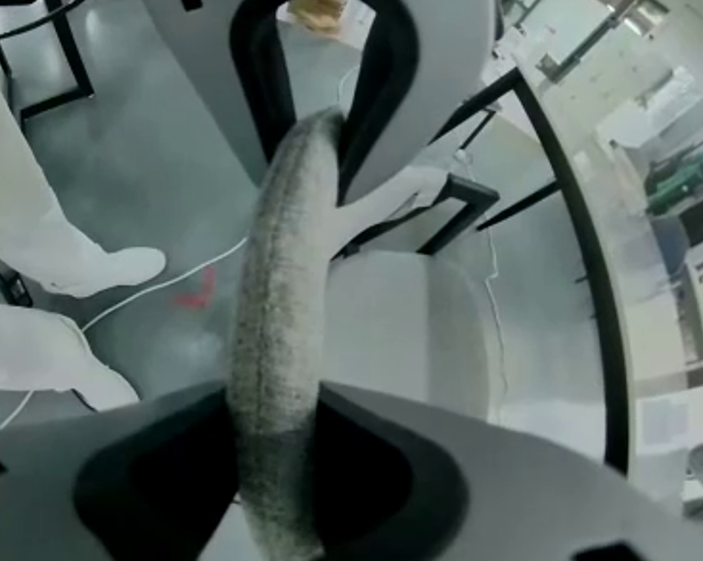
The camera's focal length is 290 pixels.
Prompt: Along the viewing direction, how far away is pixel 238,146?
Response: 0.087m.

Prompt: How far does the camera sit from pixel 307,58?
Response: 1.354m.

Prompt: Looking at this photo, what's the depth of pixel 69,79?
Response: 0.642m.

